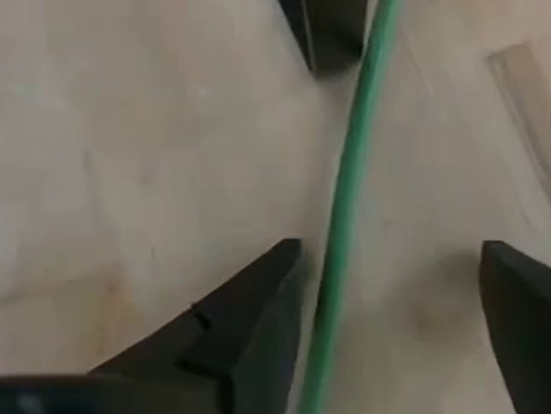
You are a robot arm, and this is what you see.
3.1in: is pixel (x=59, y=328) farther than that from the camera?
Yes
9in: is pixel (x=468, y=48) farther than that from the camera?
No
1.7in: is pixel (x=463, y=17) farther than that from the camera?
Yes
3in: is pixel (x=44, y=43) farther than that from the camera?
Yes
6in: is pixel (x=92, y=4) farther than that from the camera?
No
10in: is pixel (x=429, y=157) farther than that from the camera?
No
How far is pixel (x=340, y=125) from me, looking through this camera?
Pixel (x=340, y=125) sits about 4.3in away.
